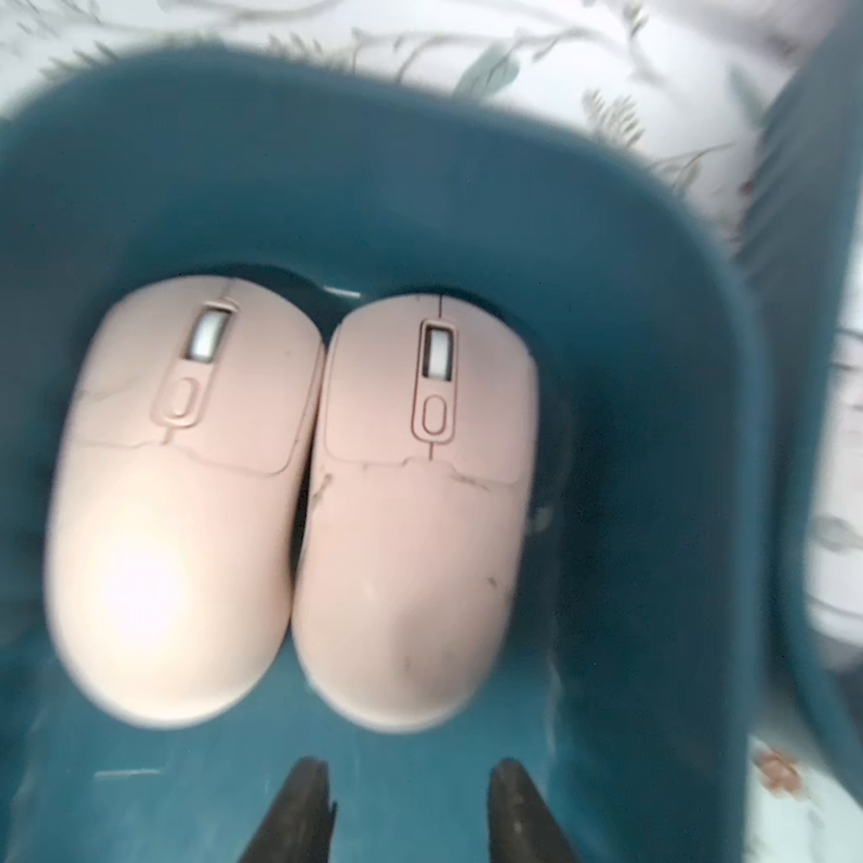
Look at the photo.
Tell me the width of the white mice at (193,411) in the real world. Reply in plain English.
The true width of the white mice at (193,411) is 5.7 cm.
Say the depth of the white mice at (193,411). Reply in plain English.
The white mice at (193,411) has a depth from the camera of 13.6 cm.
